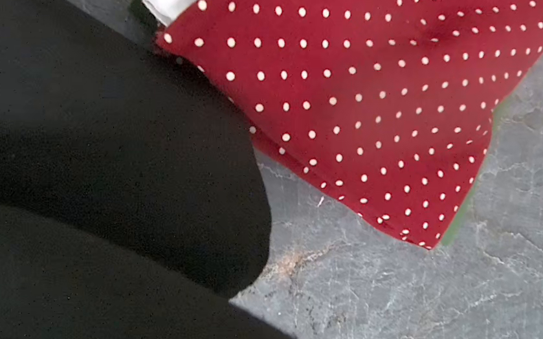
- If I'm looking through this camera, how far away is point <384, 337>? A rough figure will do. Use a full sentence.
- Point <384, 337> is at a depth of 282 mm.
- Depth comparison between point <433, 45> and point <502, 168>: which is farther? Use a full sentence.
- Depth comparison of point <433, 45> and point <502, 168>: the farther is point <502, 168>.
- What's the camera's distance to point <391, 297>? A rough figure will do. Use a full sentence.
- From the viewpoint of this photo, point <391, 297> is 282 mm away.
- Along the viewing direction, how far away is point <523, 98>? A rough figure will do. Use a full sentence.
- From the viewpoint of this photo, point <523, 98> is 319 mm away.
